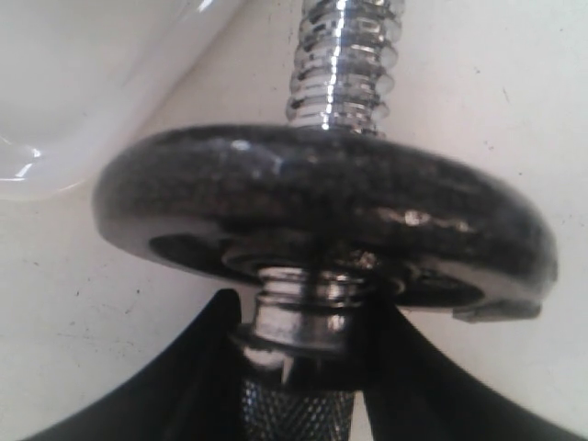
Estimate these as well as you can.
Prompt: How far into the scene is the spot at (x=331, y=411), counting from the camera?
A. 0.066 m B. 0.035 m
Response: A

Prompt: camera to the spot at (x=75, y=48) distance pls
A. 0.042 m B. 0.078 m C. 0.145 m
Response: C

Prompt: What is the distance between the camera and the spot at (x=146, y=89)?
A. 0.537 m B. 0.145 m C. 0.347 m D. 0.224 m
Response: B

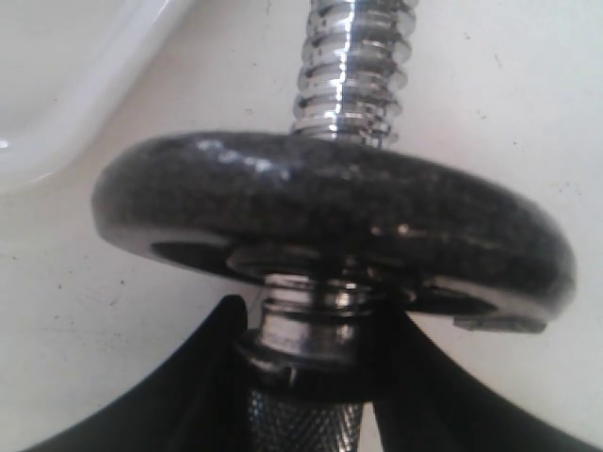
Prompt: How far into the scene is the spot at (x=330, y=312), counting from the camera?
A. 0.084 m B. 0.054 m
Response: A

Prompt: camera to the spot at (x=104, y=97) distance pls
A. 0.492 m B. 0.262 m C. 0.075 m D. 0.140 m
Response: D

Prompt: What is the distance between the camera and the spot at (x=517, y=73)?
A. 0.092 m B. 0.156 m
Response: B

